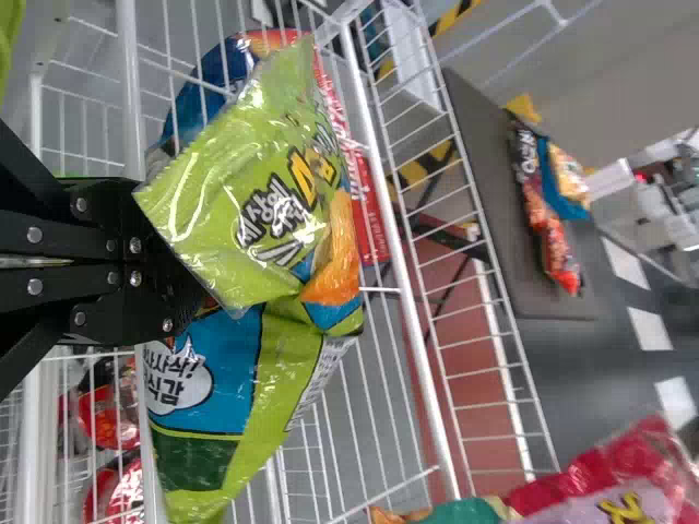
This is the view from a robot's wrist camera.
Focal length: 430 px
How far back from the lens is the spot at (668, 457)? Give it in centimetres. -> 27.6 cm
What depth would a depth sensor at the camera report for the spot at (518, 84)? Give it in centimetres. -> 169.6 cm
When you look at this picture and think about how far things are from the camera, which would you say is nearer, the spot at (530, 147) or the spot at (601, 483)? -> The spot at (601, 483)
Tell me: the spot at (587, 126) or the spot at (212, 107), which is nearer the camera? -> The spot at (212, 107)
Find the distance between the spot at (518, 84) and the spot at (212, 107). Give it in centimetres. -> 157.4 cm
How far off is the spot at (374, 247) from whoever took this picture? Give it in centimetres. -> 43.2 cm
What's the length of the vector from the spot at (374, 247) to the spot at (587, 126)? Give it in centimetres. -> 173.9 cm
